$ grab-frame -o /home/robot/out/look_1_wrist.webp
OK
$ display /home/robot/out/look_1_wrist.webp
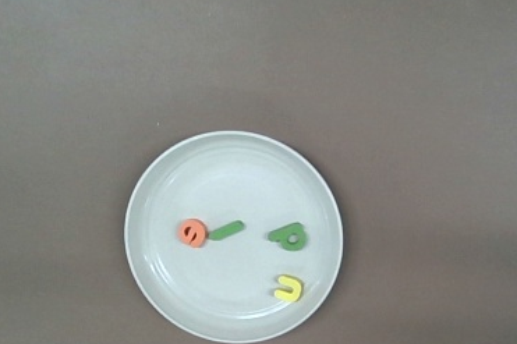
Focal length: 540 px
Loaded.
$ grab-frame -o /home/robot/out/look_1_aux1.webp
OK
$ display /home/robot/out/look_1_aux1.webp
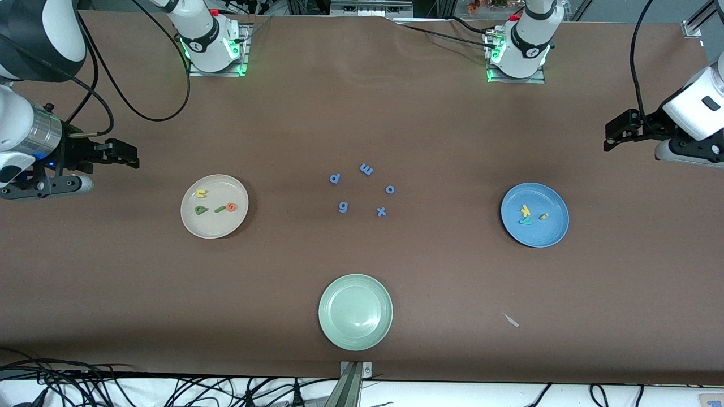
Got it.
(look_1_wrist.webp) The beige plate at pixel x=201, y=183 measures 200 mm across.
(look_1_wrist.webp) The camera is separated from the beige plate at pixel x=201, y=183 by 497 mm.
